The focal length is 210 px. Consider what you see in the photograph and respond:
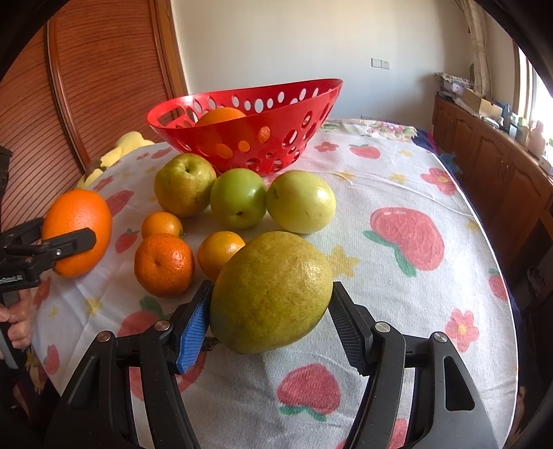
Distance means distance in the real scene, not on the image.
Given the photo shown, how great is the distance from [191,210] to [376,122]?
1.309 metres

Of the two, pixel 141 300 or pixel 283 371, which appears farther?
pixel 141 300

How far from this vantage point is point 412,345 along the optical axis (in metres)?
0.061

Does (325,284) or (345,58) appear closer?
(325,284)

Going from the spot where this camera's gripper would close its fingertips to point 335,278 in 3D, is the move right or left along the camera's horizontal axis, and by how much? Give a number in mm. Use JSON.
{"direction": "right", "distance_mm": 44}

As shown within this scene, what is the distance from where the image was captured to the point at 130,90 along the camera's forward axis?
72.2 centimetres

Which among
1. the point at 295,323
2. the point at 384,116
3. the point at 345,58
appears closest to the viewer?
the point at 295,323

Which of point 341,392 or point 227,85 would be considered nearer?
point 341,392

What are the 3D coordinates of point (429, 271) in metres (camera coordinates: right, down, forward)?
(0.125, 0.034, 0.130)

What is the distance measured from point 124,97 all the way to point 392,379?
1213 mm

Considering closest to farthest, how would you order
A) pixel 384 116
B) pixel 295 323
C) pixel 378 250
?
pixel 295 323 < pixel 378 250 < pixel 384 116

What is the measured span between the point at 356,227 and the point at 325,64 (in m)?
1.963

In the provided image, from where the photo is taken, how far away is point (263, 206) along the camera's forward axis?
0.168 m

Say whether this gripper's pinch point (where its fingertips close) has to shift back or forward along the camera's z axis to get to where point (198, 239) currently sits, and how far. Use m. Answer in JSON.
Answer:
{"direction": "forward", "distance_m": 0.054}

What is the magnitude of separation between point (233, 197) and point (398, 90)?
2.126 meters

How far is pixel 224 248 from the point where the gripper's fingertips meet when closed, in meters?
0.040

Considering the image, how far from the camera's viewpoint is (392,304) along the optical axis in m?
0.120

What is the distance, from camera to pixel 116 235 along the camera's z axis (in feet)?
0.671

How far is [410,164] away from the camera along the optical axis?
0.244 meters

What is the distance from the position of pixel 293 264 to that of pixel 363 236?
102mm

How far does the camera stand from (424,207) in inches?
7.10

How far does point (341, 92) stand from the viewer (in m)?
1.586

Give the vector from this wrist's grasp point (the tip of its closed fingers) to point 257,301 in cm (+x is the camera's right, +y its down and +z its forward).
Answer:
(-0.7, -0.7, -4.5)

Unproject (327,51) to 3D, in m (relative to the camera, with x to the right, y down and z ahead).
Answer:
(0.494, -1.549, 1.323)

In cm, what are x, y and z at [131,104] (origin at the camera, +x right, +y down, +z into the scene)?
(-70.0, -62.7, 76.1)

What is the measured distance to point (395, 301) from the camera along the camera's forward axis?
121mm

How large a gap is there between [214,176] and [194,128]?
4.7cm
